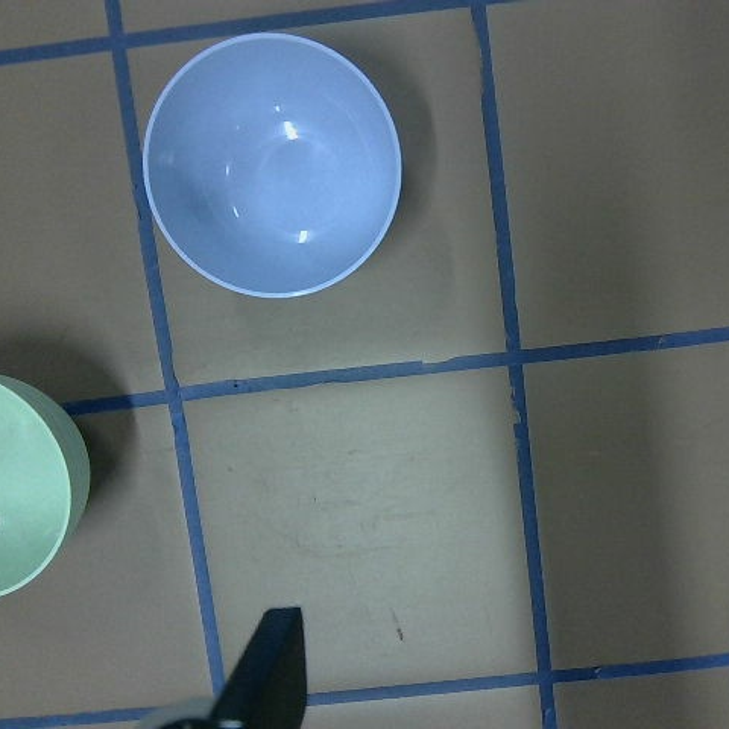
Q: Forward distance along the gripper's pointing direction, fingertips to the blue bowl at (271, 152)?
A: about 324 mm
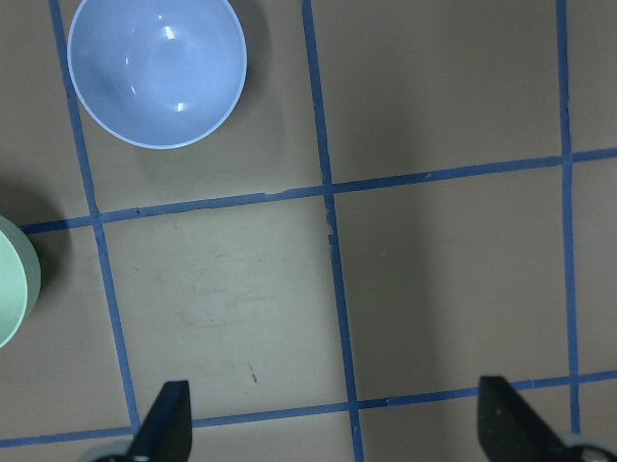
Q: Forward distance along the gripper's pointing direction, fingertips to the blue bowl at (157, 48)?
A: about 311 mm
